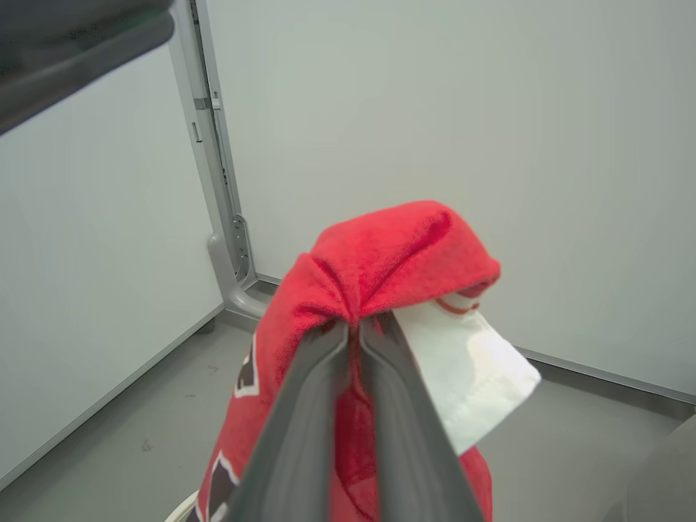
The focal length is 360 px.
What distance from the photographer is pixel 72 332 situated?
1.675ft

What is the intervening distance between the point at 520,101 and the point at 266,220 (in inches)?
21.30

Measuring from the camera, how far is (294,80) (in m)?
0.614

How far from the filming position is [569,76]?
452 millimetres

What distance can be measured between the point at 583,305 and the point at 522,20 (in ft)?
1.426

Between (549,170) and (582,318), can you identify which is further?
(582,318)

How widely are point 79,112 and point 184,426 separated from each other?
1.738 feet

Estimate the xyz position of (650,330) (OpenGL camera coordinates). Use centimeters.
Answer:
(47.5, -10.9, -55.3)

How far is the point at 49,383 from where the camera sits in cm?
49.6

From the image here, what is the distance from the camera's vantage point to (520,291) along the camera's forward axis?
2.029ft

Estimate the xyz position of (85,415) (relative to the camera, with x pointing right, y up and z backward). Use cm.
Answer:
(-42.6, -25.2, -55.6)

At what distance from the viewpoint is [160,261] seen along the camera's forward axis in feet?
2.038

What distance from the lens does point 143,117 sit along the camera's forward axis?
0.534 metres

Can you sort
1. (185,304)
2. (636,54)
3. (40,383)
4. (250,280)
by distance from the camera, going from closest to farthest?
(636,54) → (40,383) → (185,304) → (250,280)

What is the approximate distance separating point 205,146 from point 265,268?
0.324m

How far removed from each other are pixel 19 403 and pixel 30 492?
190 millimetres

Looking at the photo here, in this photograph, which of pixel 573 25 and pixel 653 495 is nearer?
pixel 653 495

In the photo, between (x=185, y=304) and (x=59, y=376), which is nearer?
(x=59, y=376)

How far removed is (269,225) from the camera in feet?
2.640

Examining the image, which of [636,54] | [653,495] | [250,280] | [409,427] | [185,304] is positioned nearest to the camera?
[409,427]

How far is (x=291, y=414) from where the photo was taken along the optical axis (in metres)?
0.064

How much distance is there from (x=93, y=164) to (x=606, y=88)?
0.691 meters

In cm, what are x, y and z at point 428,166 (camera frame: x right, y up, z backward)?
(13.3, 15.5, -58.5)
